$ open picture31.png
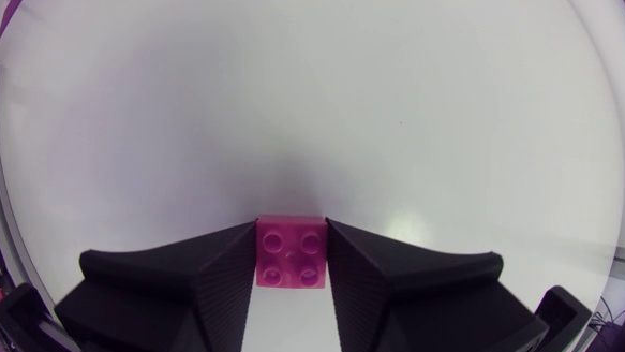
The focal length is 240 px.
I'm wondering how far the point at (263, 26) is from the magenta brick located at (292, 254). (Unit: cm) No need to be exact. Approximately 12 cm
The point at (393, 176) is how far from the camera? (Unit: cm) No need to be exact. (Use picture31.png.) Approximately 12 cm
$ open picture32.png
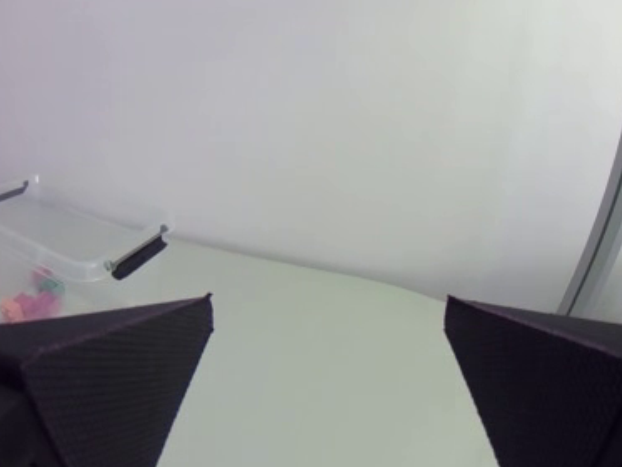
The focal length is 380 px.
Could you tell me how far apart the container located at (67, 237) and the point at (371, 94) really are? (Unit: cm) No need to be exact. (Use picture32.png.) Approximately 69 cm
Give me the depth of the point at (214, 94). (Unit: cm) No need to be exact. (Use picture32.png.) Approximately 70 cm
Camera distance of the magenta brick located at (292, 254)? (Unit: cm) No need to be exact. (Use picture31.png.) Approximately 10 cm
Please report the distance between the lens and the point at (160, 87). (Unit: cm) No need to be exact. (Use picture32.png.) Approximately 69 cm
